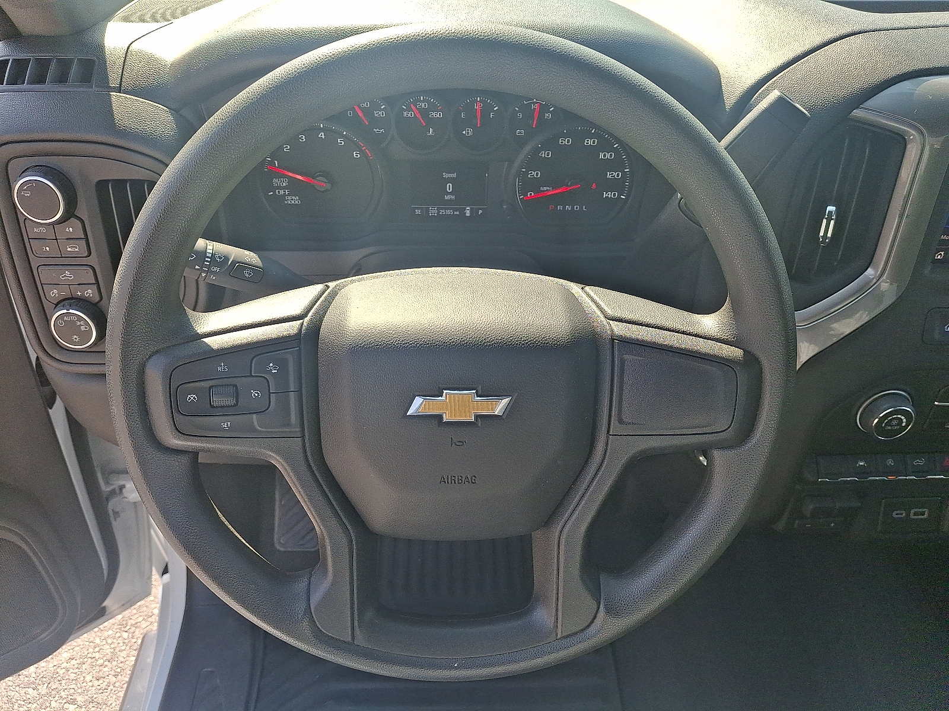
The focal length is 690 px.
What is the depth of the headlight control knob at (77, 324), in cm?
59.1
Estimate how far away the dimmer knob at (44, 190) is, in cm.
55.3
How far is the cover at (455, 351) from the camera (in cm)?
41.7
